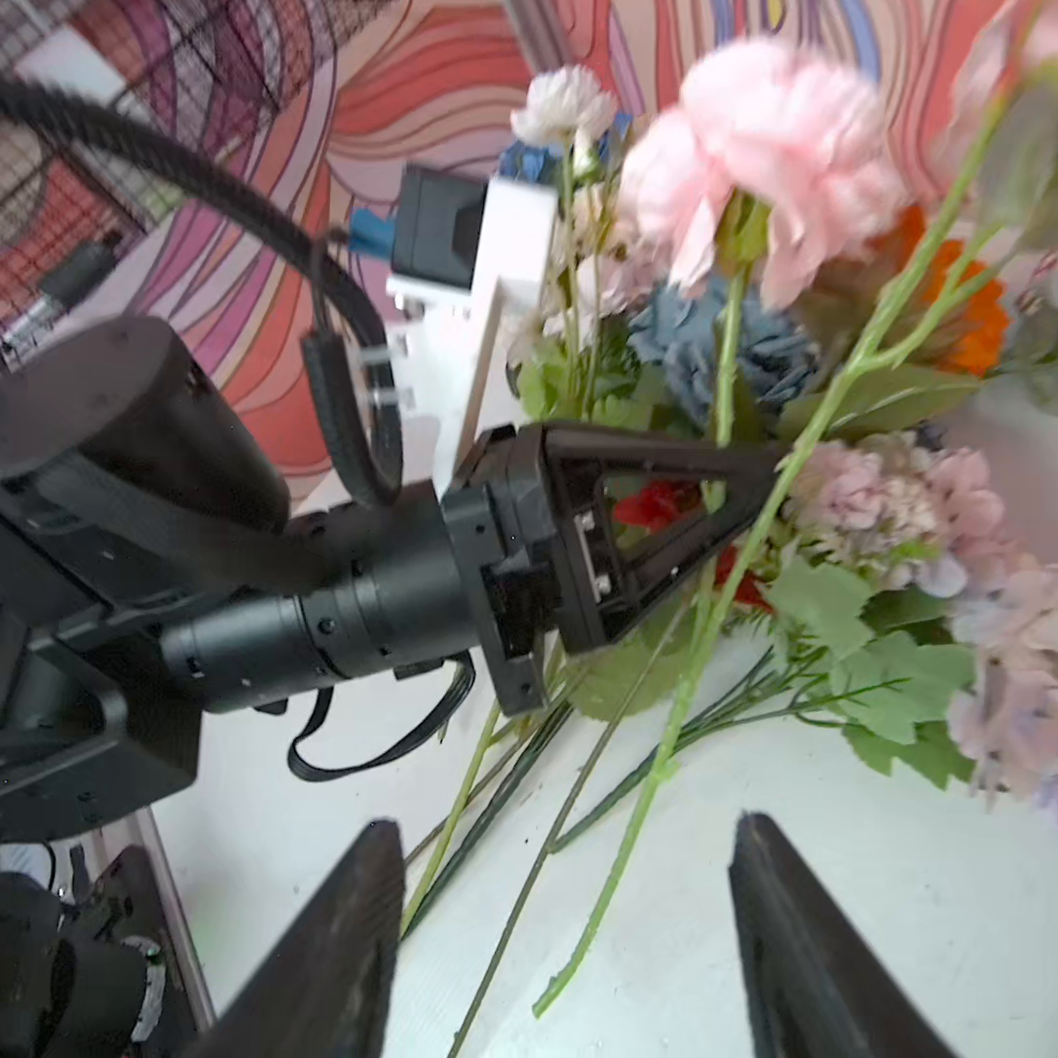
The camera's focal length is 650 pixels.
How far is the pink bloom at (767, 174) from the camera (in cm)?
16.9
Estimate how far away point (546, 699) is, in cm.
18.5
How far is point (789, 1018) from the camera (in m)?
0.078
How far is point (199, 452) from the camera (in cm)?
16.8
